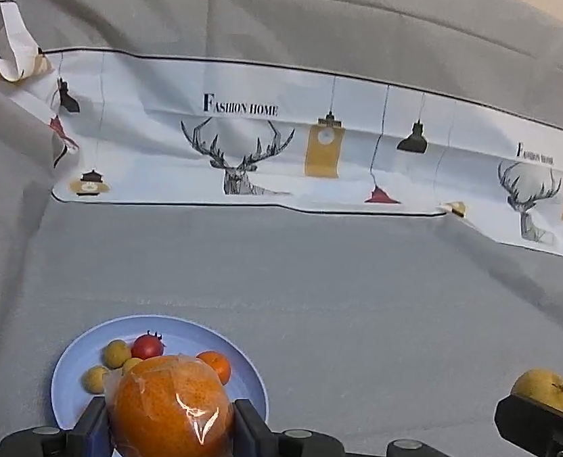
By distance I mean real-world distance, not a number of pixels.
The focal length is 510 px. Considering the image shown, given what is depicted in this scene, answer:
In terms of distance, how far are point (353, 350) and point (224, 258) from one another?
0.680 ft

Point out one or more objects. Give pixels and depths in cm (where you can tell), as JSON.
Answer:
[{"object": "red cherry tomato", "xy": [149, 346]}, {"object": "pear", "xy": [541, 387], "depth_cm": 17.8}, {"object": "light blue plate", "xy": [250, 377], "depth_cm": 47.8}]

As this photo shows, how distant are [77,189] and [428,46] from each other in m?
0.640

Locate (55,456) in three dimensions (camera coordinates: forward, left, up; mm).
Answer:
(86, 44, -46)

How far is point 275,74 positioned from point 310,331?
431mm

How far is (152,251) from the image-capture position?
2.074 feet

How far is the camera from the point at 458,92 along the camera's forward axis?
87.4 centimetres

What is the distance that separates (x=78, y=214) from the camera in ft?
2.149

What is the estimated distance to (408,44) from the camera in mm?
826

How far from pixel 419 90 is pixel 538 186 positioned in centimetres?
35.9

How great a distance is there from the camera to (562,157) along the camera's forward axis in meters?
0.985

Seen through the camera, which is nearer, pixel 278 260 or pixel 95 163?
pixel 278 260

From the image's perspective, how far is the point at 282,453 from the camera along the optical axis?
0.101 m

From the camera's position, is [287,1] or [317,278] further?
[287,1]

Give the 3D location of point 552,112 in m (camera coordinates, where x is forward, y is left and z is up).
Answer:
(0.950, -0.589, 0.257)

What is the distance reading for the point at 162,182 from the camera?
30.42 inches

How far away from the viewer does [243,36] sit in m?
0.764

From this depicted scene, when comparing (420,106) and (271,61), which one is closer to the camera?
(271,61)
